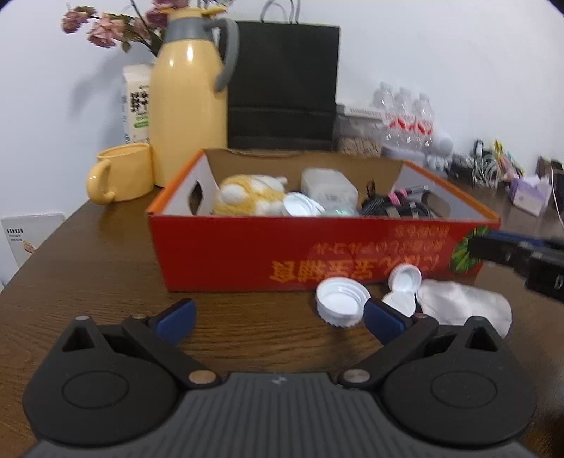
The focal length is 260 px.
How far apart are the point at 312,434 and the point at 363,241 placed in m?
0.162

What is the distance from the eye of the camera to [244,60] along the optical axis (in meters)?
0.447

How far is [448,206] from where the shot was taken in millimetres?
287

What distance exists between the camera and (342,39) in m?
0.516

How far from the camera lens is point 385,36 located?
50.9cm

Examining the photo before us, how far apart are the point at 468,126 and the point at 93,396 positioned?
97.5 centimetres

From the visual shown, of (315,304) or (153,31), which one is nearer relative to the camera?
(315,304)

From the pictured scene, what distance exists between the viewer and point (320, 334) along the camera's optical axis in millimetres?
175

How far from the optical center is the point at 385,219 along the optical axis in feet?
0.593

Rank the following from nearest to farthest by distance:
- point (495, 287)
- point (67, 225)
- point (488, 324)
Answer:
point (488, 324)
point (495, 287)
point (67, 225)

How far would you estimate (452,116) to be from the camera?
2.058ft

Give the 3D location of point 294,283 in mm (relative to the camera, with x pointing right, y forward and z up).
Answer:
(11, 204, -37)

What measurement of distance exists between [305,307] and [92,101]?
0.744 m

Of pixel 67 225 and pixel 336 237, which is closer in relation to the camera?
pixel 336 237

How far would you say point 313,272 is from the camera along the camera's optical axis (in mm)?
200

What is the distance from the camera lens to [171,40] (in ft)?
1.009

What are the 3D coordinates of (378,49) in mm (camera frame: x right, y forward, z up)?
(258, 529, 490)

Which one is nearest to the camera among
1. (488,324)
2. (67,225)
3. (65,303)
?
(488,324)

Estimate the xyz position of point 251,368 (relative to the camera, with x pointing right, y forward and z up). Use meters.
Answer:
(-0.018, 0.148, -0.082)

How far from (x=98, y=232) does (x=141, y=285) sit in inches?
5.51

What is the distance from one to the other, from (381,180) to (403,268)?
248 mm

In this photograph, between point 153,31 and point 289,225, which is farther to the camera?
point 153,31

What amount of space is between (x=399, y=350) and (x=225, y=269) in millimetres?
144
